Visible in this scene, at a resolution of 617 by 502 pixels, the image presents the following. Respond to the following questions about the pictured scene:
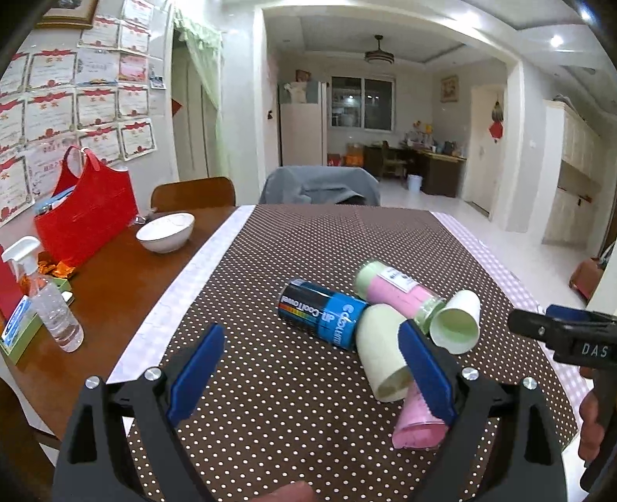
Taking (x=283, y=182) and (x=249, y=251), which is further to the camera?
(x=283, y=182)

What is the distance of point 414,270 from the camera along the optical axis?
1.493ft

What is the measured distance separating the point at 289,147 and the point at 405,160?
2.256m

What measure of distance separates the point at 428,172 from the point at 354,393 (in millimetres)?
4098

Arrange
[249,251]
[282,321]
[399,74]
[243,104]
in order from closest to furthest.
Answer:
1. [282,321]
2. [249,251]
3. [243,104]
4. [399,74]

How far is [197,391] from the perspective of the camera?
2.97 inches

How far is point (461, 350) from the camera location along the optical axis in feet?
0.861

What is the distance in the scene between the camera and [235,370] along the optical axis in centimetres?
26.5

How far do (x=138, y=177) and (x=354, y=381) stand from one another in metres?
1.332

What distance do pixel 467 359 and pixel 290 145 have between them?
12.798 feet

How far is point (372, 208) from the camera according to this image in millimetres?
768

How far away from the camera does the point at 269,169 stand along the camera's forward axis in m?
2.675

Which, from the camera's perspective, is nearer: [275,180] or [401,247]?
[401,247]

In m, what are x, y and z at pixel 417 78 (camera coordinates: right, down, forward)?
(2.320, -3.722, 3.751)

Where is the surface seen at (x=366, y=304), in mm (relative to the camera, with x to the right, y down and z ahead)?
(73, 67, 289)

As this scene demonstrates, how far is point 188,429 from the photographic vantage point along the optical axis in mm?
185

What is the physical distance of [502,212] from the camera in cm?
248.5
